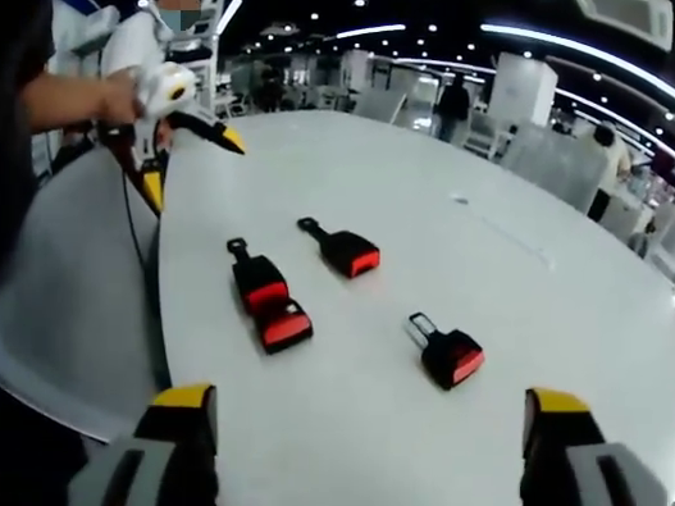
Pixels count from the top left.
How far away from the viewer does pixel (518,261) sit, in inches?
15 inches
Which is further into the scene, pixel (292,445) or pixel (235,297)?
pixel (235,297)
How far off is pixel (468,487) from whoever took this picture, in inches?
5 inches
What's the depth of pixel (574,392) in this frame, in inches?
7 inches
